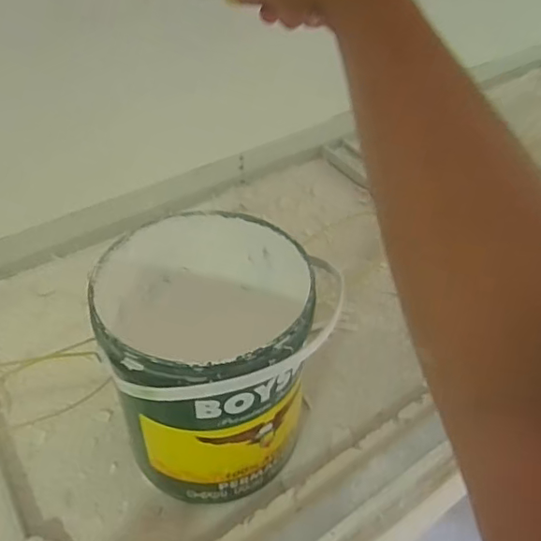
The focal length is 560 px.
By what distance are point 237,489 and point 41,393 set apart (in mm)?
242

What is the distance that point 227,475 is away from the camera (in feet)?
1.57

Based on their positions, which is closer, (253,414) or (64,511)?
(253,414)

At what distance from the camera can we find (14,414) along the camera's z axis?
0.58m

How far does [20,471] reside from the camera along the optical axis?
0.54m

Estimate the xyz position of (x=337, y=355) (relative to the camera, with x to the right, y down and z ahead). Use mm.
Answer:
(75, 94, 622)

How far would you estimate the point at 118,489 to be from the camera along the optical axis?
528 millimetres

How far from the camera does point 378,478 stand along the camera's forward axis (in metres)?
0.46

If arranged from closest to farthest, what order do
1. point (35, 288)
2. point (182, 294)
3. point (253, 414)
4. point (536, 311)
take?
point (536, 311), point (253, 414), point (182, 294), point (35, 288)

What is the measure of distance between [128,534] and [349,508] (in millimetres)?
197

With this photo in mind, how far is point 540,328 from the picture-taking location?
22.9 cm

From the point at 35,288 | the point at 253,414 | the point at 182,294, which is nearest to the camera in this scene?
the point at 253,414

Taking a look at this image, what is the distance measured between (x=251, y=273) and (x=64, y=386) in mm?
242

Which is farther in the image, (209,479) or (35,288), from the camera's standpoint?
(35,288)

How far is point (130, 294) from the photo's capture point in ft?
1.66

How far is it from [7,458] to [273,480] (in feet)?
0.83

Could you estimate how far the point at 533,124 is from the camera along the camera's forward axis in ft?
3.37

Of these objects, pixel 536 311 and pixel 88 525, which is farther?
pixel 88 525

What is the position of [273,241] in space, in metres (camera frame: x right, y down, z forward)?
(0.003, -0.026, 0.499)

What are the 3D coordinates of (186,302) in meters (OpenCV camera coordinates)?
(-0.079, 0.031, 0.538)

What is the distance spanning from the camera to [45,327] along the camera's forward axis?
0.67 meters

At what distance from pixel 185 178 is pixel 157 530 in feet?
1.51

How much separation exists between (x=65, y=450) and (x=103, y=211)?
0.33 m
